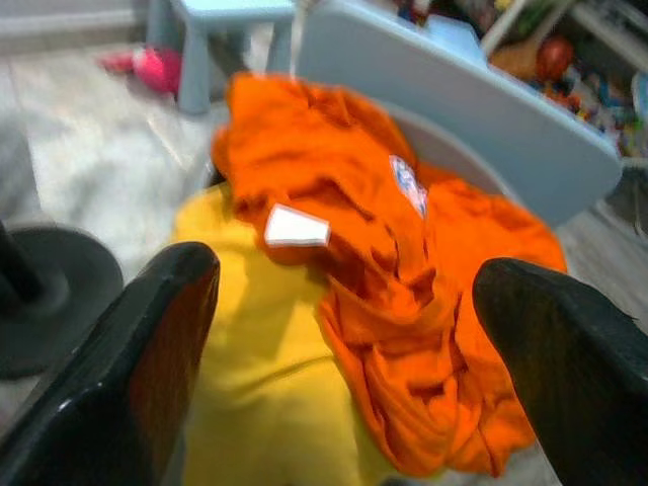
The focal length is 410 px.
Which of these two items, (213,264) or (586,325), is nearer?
(586,325)

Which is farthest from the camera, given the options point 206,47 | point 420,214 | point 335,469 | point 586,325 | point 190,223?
point 206,47

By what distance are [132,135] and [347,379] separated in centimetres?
101.0

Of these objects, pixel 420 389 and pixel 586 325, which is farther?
pixel 420 389

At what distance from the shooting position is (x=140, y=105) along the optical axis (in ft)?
3.615

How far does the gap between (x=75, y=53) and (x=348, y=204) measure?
1156 millimetres

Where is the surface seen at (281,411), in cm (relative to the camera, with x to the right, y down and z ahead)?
(-2.6, 9.8, 24.0)

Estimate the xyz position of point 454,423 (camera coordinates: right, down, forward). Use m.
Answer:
(0.078, 0.110, 0.253)

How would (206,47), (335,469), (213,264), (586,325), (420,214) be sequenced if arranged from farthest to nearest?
(206,47) > (420,214) > (335,469) > (213,264) > (586,325)

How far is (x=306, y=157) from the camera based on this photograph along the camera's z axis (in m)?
0.329

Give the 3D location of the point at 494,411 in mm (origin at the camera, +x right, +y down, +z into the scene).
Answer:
(112, 112, 274)

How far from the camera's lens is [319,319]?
0.882 ft

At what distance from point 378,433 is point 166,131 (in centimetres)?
104.7

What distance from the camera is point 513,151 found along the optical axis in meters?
0.450

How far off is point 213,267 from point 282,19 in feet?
3.713

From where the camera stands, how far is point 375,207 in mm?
335

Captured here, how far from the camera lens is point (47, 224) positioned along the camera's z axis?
0.873 meters

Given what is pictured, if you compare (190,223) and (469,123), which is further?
(469,123)

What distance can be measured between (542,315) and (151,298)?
70 millimetres

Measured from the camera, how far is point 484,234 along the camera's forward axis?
1.338 feet

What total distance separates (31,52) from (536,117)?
1194 millimetres

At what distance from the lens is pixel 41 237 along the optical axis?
84.1cm

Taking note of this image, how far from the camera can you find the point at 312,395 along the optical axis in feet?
0.793
